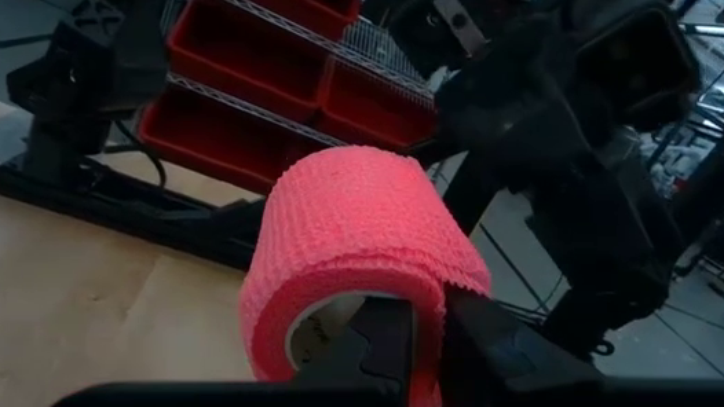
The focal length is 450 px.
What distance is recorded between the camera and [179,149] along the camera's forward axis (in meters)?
1.645

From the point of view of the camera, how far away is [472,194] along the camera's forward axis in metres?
0.428

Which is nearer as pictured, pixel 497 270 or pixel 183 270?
pixel 183 270

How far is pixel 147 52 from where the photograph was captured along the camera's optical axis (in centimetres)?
36.8

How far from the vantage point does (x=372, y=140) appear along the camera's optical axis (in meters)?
1.799

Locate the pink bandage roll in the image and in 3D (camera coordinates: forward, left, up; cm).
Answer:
(354, 259), at (8.5, 0.1, -1.1)

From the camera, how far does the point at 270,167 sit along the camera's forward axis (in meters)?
1.776

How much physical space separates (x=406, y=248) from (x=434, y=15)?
0.493 ft

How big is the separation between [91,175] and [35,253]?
96mm

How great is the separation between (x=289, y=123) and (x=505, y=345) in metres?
1.706

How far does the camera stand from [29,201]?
38.9 cm

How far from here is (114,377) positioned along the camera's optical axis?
28.1 cm

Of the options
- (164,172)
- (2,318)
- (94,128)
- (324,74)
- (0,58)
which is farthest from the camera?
(0,58)

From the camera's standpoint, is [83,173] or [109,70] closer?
[109,70]

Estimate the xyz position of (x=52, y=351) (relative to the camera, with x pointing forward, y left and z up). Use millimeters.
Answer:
(279, 191, -92)

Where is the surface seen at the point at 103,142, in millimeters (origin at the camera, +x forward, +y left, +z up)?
(411, 233, 55)

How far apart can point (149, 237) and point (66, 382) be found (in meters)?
0.168

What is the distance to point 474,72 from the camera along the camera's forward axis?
0.191m
